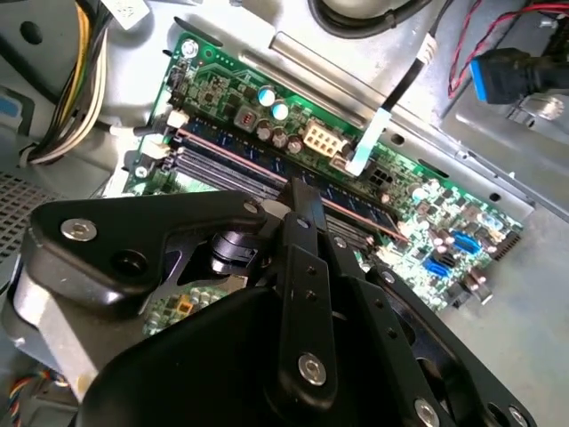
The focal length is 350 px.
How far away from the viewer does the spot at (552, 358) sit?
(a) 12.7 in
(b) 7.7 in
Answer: b
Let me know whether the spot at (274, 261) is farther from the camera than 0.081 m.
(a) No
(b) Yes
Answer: b
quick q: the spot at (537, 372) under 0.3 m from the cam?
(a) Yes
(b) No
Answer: a
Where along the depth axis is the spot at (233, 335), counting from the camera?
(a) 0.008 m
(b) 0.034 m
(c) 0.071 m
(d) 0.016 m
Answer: c
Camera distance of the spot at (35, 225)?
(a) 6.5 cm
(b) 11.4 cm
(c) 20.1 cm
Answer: a
